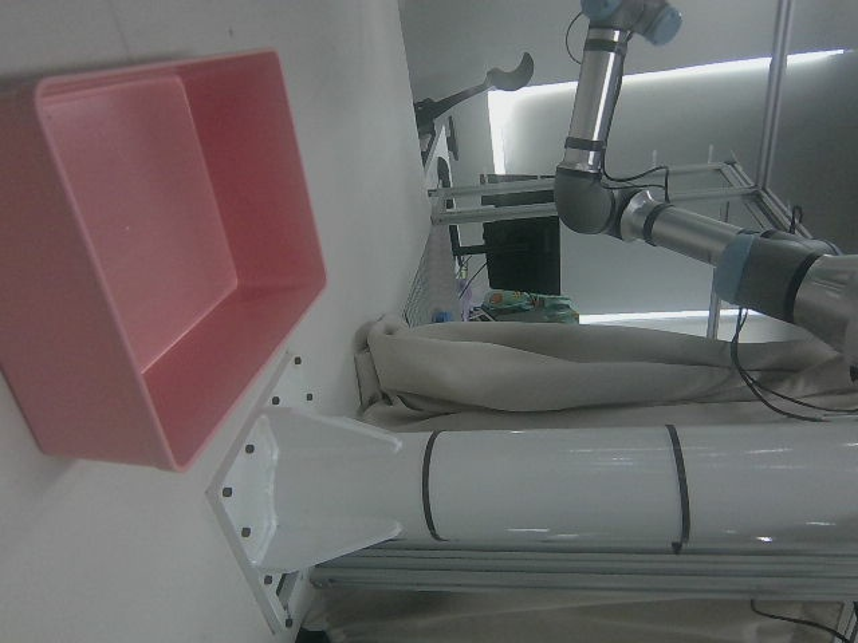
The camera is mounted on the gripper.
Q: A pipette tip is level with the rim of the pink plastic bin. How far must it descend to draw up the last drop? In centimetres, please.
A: 9.9
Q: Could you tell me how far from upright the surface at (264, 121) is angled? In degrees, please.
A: 1
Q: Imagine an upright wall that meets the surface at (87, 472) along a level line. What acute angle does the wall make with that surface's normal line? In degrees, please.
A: 0
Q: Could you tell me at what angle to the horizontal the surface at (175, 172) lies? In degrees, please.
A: 0
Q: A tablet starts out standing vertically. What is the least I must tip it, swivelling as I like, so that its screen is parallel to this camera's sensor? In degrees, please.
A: 11
